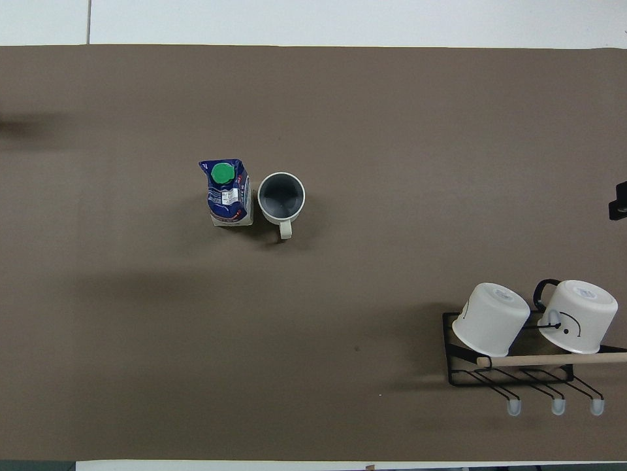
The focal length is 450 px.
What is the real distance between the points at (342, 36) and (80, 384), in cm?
84.0
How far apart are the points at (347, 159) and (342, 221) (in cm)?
12.3
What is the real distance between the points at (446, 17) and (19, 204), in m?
0.926
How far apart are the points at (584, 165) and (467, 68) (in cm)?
29.6
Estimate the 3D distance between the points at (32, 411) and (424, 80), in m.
0.970
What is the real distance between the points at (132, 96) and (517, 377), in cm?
90.5
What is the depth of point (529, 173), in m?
0.875
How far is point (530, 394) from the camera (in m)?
0.815
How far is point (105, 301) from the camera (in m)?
0.844
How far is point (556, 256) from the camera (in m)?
0.848
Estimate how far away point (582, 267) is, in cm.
84.6
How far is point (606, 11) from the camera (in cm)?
91.7
